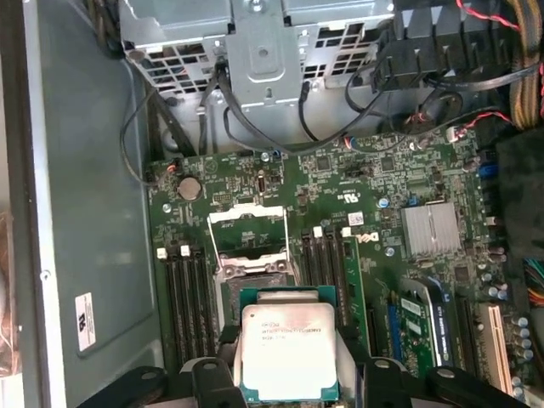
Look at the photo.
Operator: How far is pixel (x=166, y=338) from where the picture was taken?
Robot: 298mm
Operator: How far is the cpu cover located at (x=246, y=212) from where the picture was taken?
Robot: 301mm
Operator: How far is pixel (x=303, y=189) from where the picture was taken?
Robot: 306mm
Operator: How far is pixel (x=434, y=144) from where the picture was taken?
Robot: 307mm
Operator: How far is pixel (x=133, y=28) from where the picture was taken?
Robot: 236mm
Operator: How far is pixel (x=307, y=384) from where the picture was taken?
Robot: 151mm
